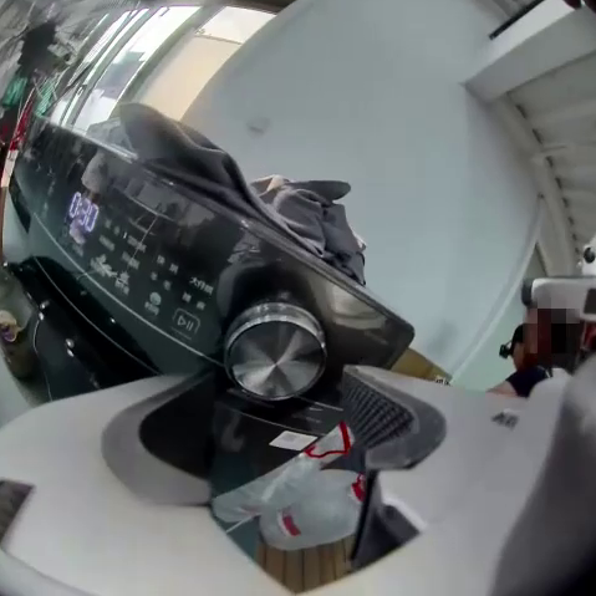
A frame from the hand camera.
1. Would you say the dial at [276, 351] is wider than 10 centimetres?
no
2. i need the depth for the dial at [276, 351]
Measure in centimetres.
around 10.2 centimetres
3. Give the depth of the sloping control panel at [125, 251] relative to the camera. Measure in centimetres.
around 10.4 centimetres
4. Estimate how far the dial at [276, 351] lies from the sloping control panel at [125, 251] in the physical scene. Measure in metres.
around 0.118 metres
